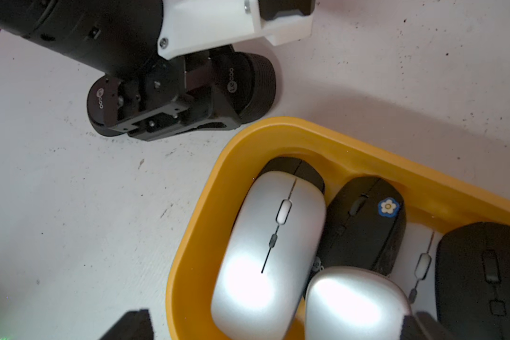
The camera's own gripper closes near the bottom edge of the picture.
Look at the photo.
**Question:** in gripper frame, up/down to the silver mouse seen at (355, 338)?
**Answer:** Moving 7.3 cm down aligns it.

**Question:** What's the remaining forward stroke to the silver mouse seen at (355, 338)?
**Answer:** It's 4.9 cm.

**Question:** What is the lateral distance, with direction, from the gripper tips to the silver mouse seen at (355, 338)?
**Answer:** From here, 3.8 cm to the right.

